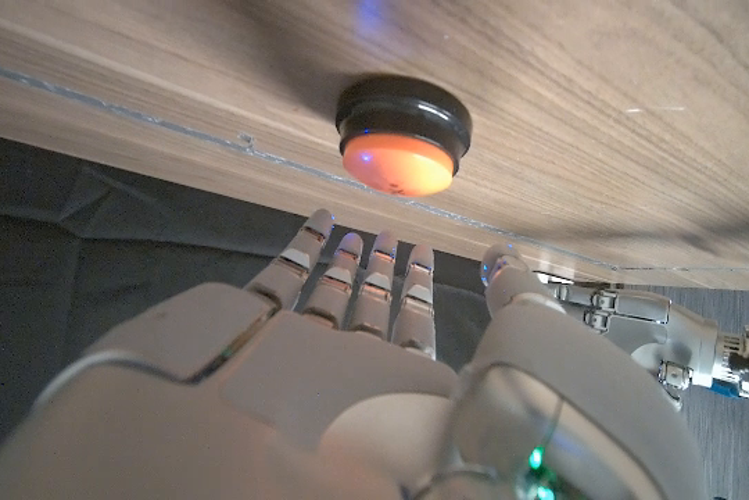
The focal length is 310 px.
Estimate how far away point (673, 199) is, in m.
0.242
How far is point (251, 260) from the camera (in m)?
0.546
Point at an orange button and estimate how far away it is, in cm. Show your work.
Pixel: (397, 164)
Endpoints: (345, 154), (451, 175)
Span in the image = √((451 − 345)² + (175 − 154)²) = 108 px
True span ≈ 6.3 cm
Depth = focal length × true span ÷ span in the image = 310 × 6.3 ÷ 108 = 18.1 cm
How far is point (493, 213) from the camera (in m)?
0.355
